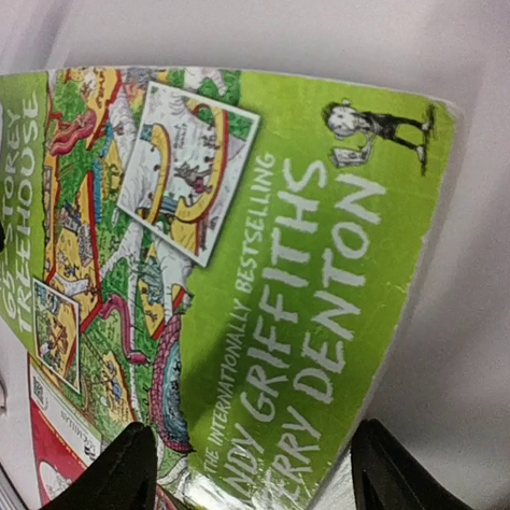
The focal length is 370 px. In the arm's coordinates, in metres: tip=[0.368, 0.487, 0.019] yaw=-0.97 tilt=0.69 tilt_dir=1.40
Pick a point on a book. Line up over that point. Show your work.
Book: pixel (203, 272)
Going straight down, the gripper lands at: (265, 438)
Offset right in the image ~ -0.012 m
Offset up in the image ~ 0.047 m
Image right, in the arm's axes = (cos(yaw), sin(yaw)) = (cos(-0.97), sin(-0.97)) = (0.565, -0.825)
Image up, in the arm's axes = (-sin(yaw), cos(yaw)) = (0.825, 0.565)
Move = offset right * image right + offset up * image up = -0.012 * (0.565, -0.825) + 0.047 * (0.825, 0.565) = (0.032, 0.036) m
Goal = tip + move = (0.368, 0.487) + (0.032, 0.036) = (0.400, 0.523) m
Distance to move = sqrt(0.032**2 + 0.036**2) = 0.048 m
Lined up to begin with (within 0.02 m)? 0.048 >= 0.02, so no
